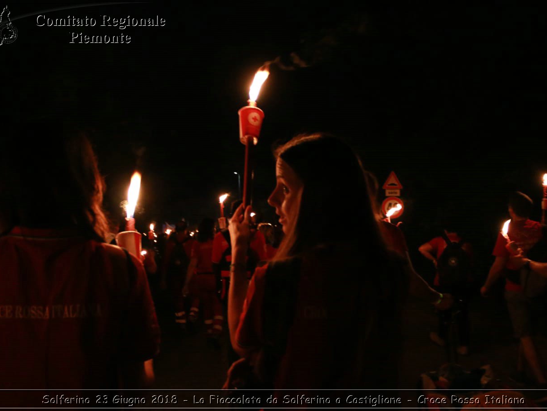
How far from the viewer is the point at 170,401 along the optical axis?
185 inches

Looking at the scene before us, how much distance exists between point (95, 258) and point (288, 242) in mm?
803

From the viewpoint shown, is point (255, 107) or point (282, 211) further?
point (255, 107)

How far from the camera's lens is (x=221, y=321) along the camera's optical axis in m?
7.00

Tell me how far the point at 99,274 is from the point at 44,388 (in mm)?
472

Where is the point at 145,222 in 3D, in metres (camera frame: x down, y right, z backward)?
(0.81, -6.18, -19.67)

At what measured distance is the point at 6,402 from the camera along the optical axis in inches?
62.5

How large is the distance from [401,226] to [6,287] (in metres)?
13.3

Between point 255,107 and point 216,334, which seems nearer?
point 255,107

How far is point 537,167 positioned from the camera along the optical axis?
406 inches

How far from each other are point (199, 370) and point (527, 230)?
4684 millimetres

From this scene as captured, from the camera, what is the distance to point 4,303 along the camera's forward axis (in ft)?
5.25

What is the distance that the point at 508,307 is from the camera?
5.22 m

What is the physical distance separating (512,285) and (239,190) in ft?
137

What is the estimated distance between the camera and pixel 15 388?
1.58m

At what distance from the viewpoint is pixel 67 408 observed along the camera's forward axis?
5.17ft

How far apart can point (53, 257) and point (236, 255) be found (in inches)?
31.6

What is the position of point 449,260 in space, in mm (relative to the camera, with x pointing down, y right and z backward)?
(854, 2745, -6253)

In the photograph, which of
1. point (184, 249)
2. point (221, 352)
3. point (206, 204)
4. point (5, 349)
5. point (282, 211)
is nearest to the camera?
point (5, 349)

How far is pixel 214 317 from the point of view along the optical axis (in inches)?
280

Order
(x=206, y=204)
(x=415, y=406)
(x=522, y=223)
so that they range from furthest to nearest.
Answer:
(x=206, y=204)
(x=522, y=223)
(x=415, y=406)

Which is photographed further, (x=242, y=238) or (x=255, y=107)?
(x=255, y=107)

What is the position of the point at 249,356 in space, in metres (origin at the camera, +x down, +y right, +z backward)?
(0.68, -0.11, -1.82)
